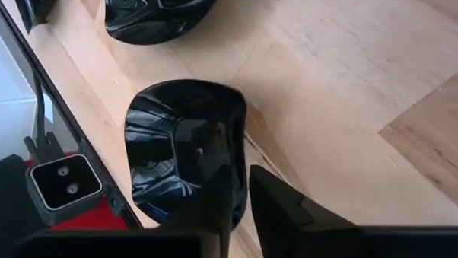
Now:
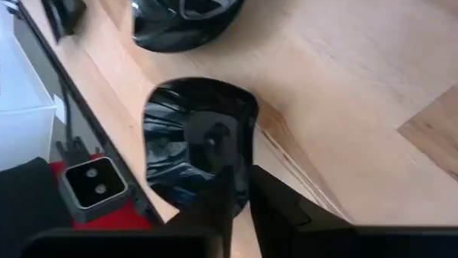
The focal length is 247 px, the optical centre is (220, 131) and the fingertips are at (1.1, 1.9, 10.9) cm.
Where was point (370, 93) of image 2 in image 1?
[352, 93]
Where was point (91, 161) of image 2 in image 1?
[63, 159]
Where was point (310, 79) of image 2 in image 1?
[291, 77]
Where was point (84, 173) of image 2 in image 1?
[54, 171]
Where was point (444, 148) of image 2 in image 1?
[424, 151]
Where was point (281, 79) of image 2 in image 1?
[262, 76]
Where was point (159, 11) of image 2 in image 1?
out of view
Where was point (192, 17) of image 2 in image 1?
[167, 5]
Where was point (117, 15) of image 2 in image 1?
[92, 3]
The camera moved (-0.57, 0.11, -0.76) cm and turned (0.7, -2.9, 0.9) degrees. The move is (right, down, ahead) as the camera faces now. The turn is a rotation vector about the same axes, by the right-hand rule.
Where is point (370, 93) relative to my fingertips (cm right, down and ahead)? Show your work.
Match in image 1: (352, 93)
Lens distortion: small
Corrected for the turn = (352, 93) rotated by (-0.7, 2.9, -0.9) degrees = (368, 93)
Parallax in x = 368 − 370 = -2 px, too small to triangulate
Estimated depth ≈ 10.2 cm
Right of the camera = (x − centre x) × depth ÷ focal length = (370 − 220) × 10.2 ÷ 247 = 6.2 cm
Down from the camera = (y − centre y) × depth ÷ focal length = (93 − 131) × 10.2 ÷ 247 = -1.6 cm
Offset = (right, down, depth) − fingertips = (6.2, -1.6, 10.2) − (1.1, 1.9, 10.9) = (5.1, -3.5, -0.7) cm
Between the fingers? no
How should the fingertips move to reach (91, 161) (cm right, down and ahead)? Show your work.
Match in image 1: (63, 159)
Lens distortion: small
Corrected for the turn = (63, 159) rotated by (-0.7, 2.9, -0.9) degrees = (80, 163)
Parallax in x = 80 − 91 = -11 px
Pixels from centre = 80 − 220 = -140 px
Depth = (focal length × move right − pixels from centre × move ahead) ÷ parallax = (247 × (-0.57) − (-140) × (-0.76)) ÷ (-11) = (-140.79 − 106.4) ÷ (-11) = -247.19 ÷ (-11) = 22.5 cm
Right of the camera = (x − centre x) × depth ÷ focal length = (91 − 220) × 22.5 ÷ 247 = -11.8 cm
Down from the camera = (y − centre y) × depth ÷ focal length = (161 − 131) × 22.5 ÷ 247 = 2.7 cm
Offset = (right, down, depth) − fingertips = (-11.8, 2.7, 22.5) − (1.1, 1.9, 10.9) = (-12.9, 0.8, 11.6) cm
Between the fingers? no
